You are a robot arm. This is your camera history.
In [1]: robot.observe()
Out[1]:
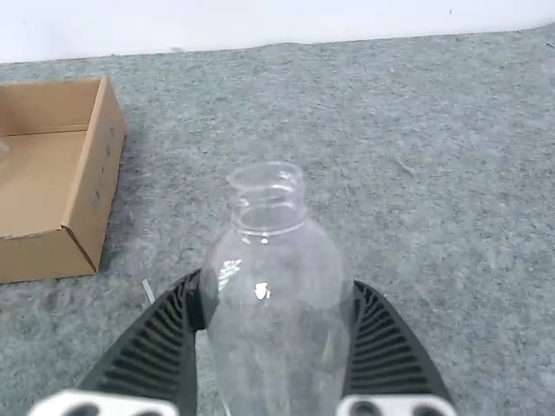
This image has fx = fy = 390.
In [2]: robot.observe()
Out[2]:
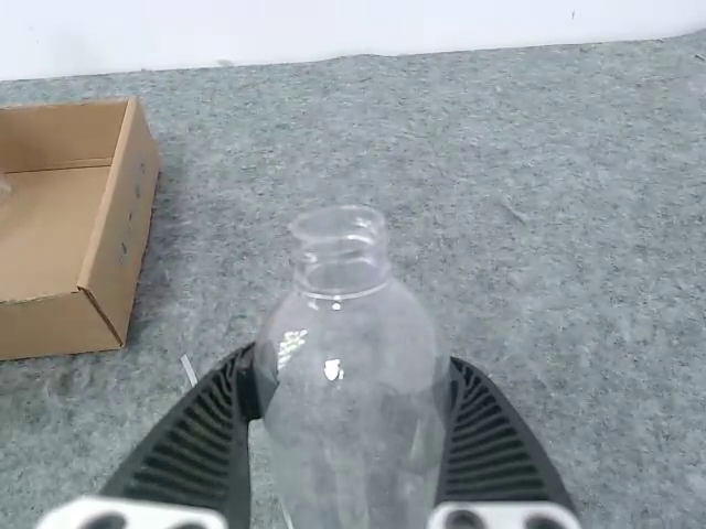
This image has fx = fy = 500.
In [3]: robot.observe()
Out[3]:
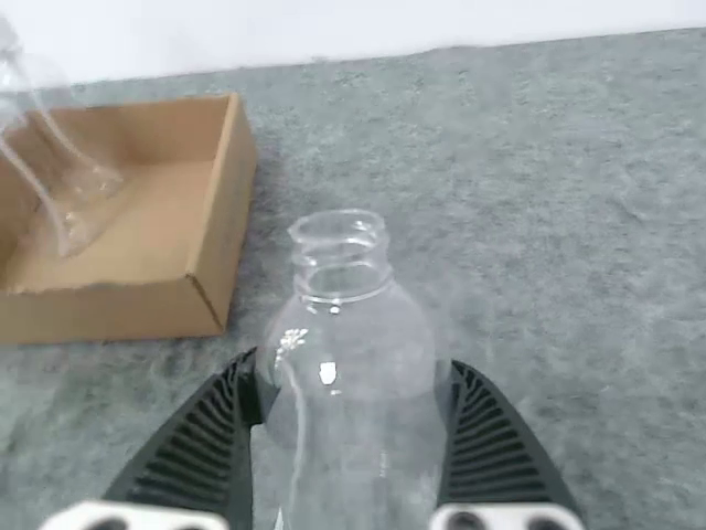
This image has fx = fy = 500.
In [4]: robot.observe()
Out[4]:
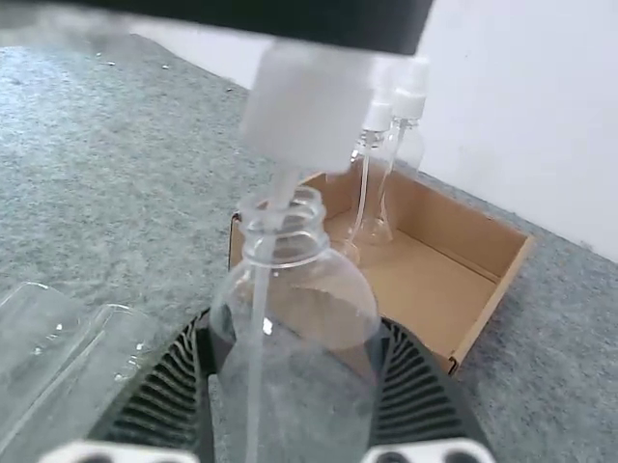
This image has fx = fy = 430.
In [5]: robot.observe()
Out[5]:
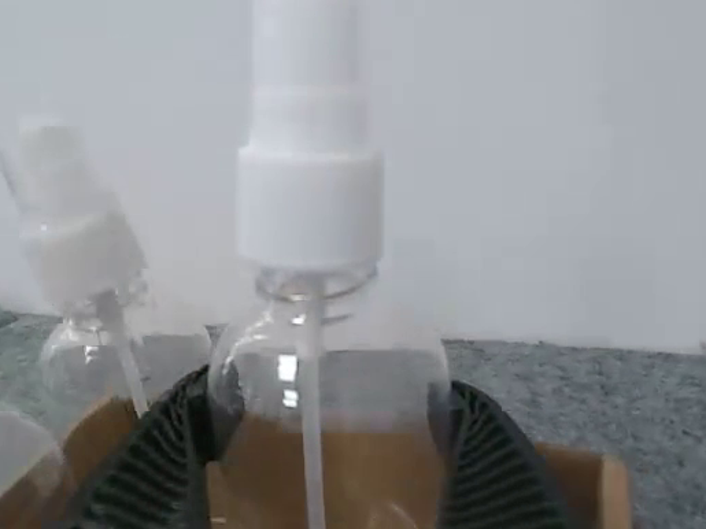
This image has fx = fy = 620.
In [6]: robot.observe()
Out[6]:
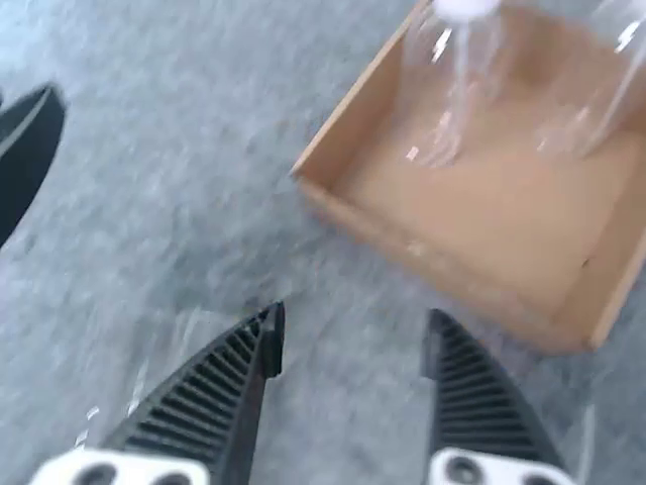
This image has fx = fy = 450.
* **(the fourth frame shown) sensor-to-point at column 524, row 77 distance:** 424 millimetres.
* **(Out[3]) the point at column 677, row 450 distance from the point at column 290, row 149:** 306 millimetres.
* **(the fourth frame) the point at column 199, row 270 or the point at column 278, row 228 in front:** The point at column 278, row 228.
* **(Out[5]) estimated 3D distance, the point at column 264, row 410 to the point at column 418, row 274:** 229 millimetres.
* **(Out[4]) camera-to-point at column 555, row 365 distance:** 304 millimetres.
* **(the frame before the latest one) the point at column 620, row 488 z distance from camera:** 157 millimetres.
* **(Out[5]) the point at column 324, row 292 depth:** 102 millimetres.
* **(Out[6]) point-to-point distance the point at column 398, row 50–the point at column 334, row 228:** 110 millimetres.
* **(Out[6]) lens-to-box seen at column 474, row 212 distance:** 277 millimetres.
